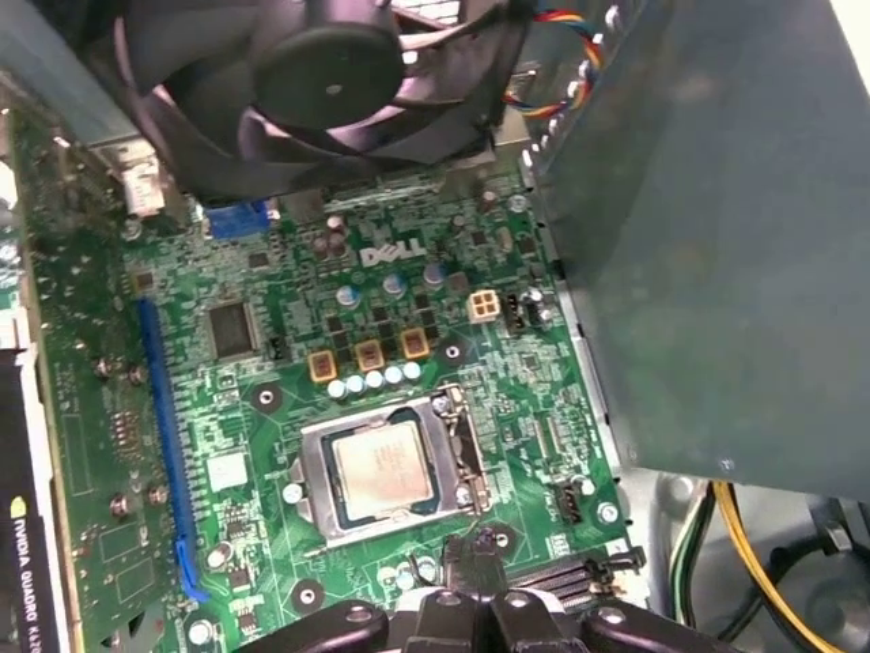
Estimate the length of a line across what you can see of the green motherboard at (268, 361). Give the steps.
Actual span ≈ 17.9 cm
Edges: (45, 391), (568, 323)
Apparent span = √((568 - 45)² + (391 - 323)²) = 527 px
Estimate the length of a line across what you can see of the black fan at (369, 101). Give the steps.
Actual span ≈ 9.6 cm
Edges: (127, 101), (500, 101)
Apparent span = 500 - 127 = 373 px
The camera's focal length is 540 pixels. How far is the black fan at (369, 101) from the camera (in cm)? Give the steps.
Depth = focal length · actual span / apparent span = 540 · 9.6 / 373 = 13.9 cm
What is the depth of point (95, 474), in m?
0.146
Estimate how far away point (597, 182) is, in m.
0.189
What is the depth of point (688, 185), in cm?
14.1
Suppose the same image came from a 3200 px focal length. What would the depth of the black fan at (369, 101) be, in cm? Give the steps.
Depth = focal length · actual span / apparent span = 3200 · 9.6 / 373 = 82.4 cm
